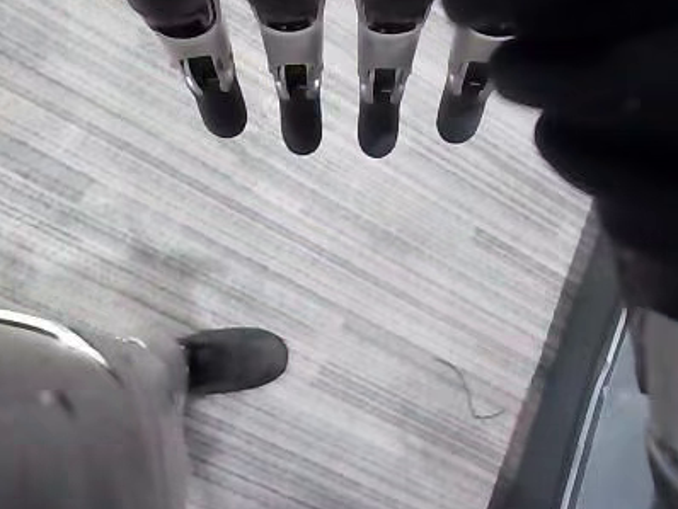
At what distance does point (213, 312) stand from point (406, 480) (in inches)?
11.51

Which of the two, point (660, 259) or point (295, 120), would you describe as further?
point (295, 120)

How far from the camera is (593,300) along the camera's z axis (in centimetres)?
64.5

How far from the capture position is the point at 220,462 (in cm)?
54.6

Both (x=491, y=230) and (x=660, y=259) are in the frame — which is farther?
(x=491, y=230)

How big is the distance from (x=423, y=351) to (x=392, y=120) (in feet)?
1.57

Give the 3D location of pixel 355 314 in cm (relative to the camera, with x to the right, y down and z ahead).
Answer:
(2.0, 7.1, 61.4)

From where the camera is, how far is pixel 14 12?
58.1 cm

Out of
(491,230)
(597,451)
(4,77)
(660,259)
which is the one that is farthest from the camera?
(491,230)

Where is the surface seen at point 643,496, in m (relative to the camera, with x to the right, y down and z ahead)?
(0.317, 0.252, 0.524)

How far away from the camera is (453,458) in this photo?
606mm

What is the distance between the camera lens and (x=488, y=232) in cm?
67.9

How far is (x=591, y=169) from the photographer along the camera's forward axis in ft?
0.23

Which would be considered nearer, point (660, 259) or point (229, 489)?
point (660, 259)

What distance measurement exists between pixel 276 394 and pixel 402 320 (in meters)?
0.17

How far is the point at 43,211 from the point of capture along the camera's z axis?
0.55 m

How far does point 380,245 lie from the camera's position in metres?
0.64

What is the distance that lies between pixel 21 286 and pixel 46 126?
17.3 centimetres

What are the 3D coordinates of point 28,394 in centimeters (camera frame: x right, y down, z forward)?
(-9.0, 4.0, 15.2)

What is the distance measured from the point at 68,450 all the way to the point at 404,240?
1.712ft

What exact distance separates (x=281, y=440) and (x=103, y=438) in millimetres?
406

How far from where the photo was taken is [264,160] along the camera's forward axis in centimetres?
62.2

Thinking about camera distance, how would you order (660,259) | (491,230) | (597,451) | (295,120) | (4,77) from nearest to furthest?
(660,259) < (295,120) < (597,451) < (4,77) < (491,230)
